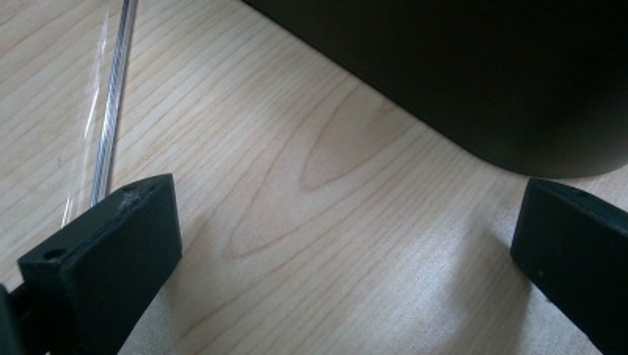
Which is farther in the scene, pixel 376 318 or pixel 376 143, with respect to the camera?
pixel 376 143

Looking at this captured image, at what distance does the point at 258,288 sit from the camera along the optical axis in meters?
0.09

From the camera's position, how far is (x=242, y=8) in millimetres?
135

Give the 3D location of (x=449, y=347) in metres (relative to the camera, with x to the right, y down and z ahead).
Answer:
(0.034, 0.043, 0.085)

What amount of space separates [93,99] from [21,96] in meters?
0.03

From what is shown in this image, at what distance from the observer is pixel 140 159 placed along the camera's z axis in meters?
0.11

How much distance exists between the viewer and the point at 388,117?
0.374ft

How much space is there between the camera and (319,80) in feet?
0.40

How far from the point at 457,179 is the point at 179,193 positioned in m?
0.08

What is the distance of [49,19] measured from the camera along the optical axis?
0.434 feet

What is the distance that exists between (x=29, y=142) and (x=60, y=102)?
1.6 cm

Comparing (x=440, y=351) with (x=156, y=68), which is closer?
(x=440, y=351)

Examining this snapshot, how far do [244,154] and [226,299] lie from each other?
0.04m

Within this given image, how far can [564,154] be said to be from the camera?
90 millimetres

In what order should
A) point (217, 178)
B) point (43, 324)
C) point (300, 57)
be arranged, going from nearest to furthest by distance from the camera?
point (43, 324)
point (217, 178)
point (300, 57)

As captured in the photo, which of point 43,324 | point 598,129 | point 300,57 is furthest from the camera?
point 300,57

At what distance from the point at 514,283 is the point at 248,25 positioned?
125mm

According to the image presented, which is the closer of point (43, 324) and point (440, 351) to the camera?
point (43, 324)

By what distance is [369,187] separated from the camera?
0.10m

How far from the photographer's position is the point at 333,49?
117mm

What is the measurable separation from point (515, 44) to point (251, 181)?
76mm

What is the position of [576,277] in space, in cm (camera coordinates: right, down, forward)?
(5.2, 2.0, 6.7)

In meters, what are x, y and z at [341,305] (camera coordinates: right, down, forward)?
(0.007, 0.034, 0.089)
